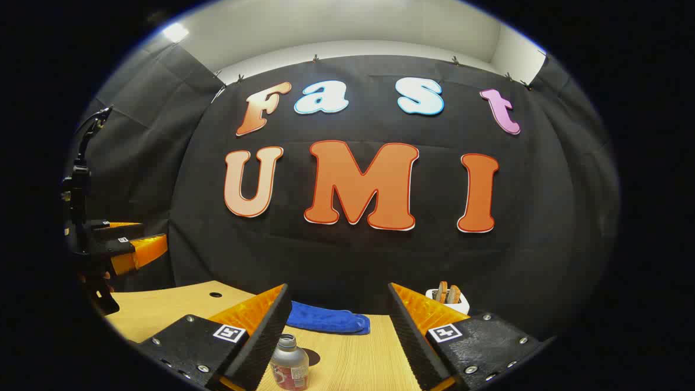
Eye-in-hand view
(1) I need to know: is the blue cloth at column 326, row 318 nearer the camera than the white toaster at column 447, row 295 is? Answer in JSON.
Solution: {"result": false}
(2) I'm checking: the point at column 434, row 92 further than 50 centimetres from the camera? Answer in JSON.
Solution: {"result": true}
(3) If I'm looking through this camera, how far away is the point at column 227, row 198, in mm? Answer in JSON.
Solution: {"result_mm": 707}
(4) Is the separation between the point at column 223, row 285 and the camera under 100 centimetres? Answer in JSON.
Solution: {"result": true}
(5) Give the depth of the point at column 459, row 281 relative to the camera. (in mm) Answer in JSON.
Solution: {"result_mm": 495}
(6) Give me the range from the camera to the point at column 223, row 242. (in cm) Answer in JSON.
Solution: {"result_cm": 67.8}
